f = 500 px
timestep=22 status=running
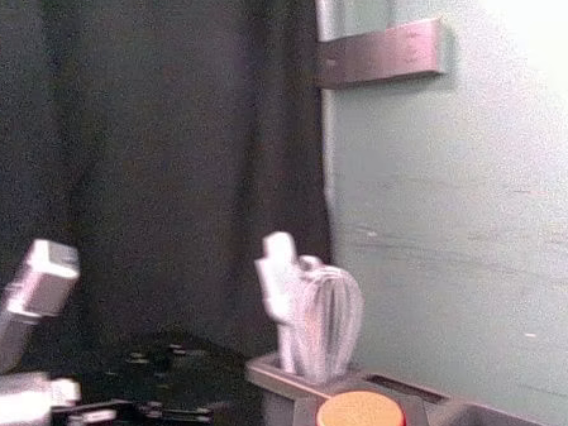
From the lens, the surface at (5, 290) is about 31.0 inches away.
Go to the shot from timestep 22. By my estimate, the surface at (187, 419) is 17.4 inches from the camera.
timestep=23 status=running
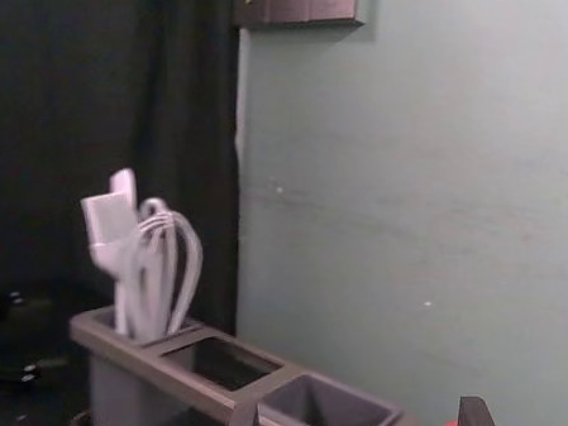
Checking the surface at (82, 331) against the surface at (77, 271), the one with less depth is the surface at (82, 331).
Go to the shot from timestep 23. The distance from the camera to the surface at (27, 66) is 31.0 inches.
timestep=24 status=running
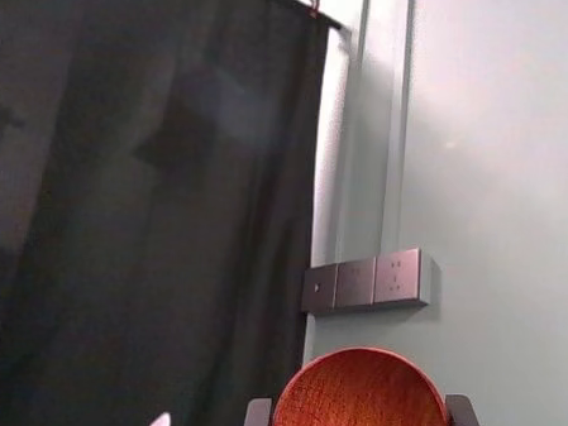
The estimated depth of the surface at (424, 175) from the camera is 35.1 inches.
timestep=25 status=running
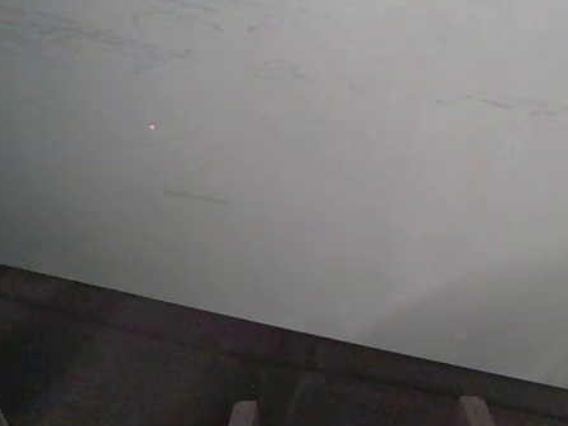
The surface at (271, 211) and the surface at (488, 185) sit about 11.0 inches from each other.
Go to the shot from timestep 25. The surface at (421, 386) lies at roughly 12.9 inches from the camera.
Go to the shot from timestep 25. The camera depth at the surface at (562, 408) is 12.3 inches.
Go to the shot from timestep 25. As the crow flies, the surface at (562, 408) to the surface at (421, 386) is 3.7 inches.
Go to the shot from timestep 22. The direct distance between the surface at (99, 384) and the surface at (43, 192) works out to 17.5 inches.
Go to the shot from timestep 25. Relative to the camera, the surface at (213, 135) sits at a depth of 25.6 inches.
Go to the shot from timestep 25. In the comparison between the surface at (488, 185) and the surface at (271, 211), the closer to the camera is the surface at (488, 185).
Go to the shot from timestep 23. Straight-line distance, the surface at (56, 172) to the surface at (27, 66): 6.6 inches.
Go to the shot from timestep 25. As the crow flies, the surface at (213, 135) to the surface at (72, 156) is 8.5 inches.
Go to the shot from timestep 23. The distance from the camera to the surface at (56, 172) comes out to 33.3 inches.
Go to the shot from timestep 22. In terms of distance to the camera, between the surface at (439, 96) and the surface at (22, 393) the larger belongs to the surface at (439, 96).
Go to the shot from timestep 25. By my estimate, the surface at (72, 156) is 28.3 inches from the camera.
